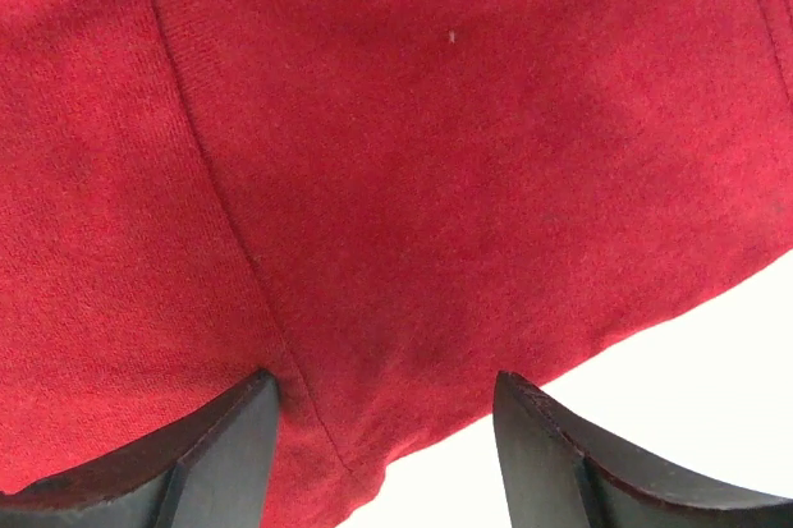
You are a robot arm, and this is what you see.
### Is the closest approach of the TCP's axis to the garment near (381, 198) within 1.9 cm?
no

